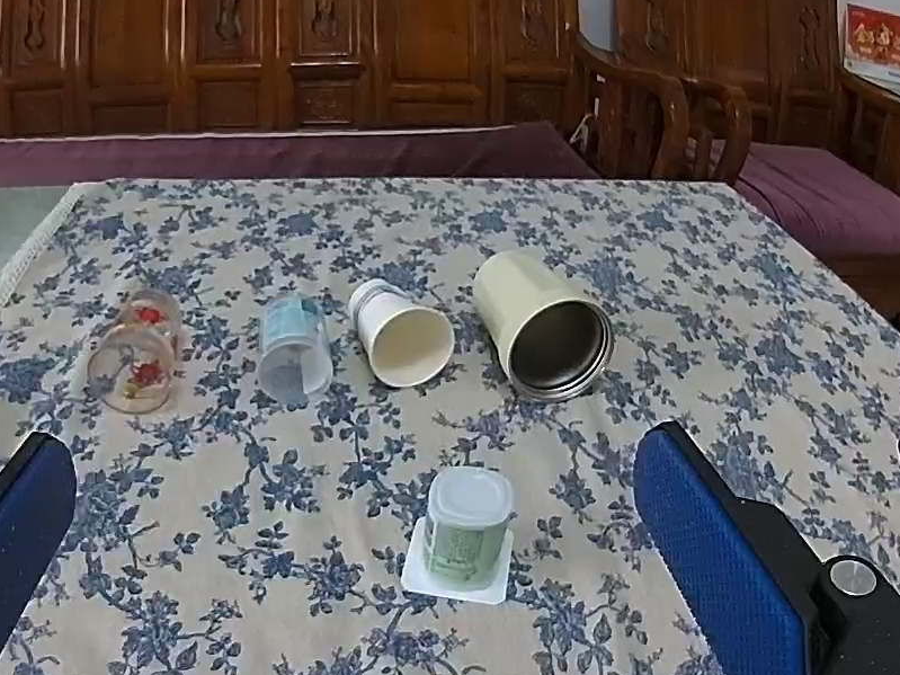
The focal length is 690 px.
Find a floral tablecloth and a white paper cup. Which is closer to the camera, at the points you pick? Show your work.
Floral tablecloth: at (244, 655), depth ≈ 32.5 cm
White paper cup: at (400, 331), depth ≈ 53.5 cm
Depths: 32.5 < 53.5
Closer to the camera: floral tablecloth
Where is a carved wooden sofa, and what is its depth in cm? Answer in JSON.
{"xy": [244, 35], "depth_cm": 152.8}
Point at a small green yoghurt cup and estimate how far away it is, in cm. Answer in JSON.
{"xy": [459, 535], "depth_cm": 34.7}
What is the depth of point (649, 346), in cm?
59.4
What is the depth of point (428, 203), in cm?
89.0
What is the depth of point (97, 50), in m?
1.526
